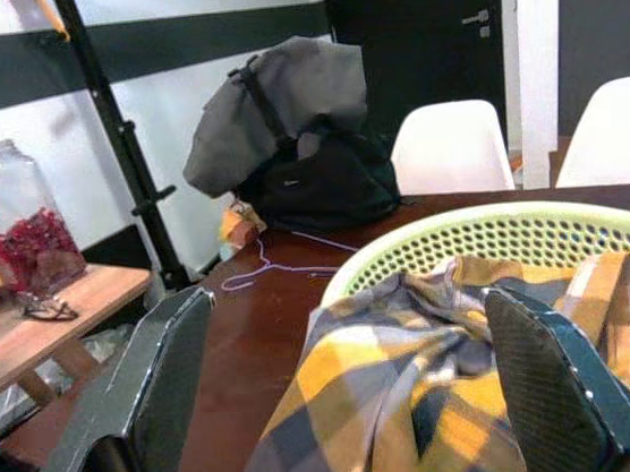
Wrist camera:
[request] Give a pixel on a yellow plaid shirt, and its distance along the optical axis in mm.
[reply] 423,396, 241 mm
